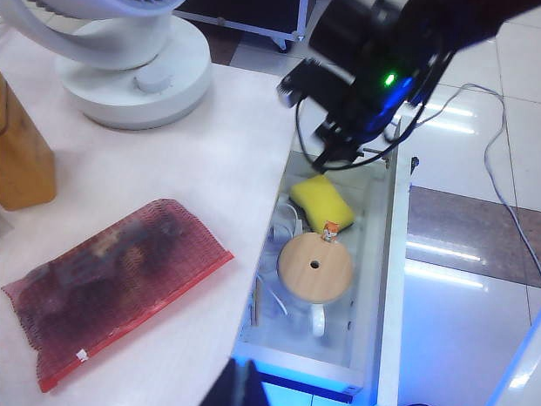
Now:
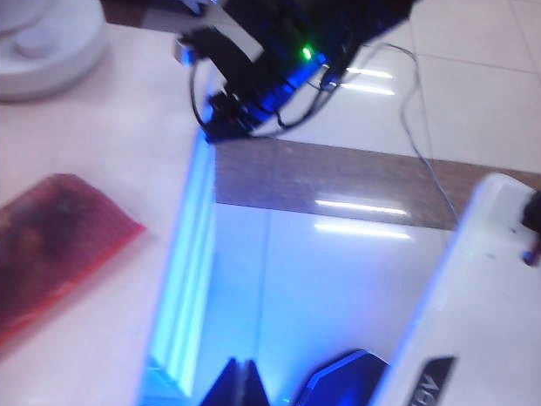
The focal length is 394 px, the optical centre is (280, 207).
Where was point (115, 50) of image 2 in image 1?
[217, 87]
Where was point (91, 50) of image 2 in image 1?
[198, 87]
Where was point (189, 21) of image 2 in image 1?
[275, 57]
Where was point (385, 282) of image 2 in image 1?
[458, 335]
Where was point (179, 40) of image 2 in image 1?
[280, 82]
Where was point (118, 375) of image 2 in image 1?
[197, 398]
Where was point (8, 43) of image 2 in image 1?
[129, 79]
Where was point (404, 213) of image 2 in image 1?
[483, 261]
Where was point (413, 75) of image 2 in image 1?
[499, 117]
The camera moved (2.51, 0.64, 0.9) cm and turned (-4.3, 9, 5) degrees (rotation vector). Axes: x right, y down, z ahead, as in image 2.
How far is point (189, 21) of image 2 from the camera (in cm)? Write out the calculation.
Same point in image 1: (275, 57)
Lens distortion: small
Without the rotation = (275, 57) rotated by (4.3, -9, -5) degrees = (196, 23)
Parallax in x = 196 - 189 = 7 px, too small to triangulate
Depth ≈ 177.2 cm
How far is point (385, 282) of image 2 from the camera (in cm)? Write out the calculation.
Same point in image 1: (458, 335)
Lens distortion: small
Without the rotation = (458, 335) rotated by (4.3, -9, -5) degrees = (394, 285)
Parallax in x = 394 - 385 = 9 px, too small to triangulate
Depth ≈ 125.0 cm
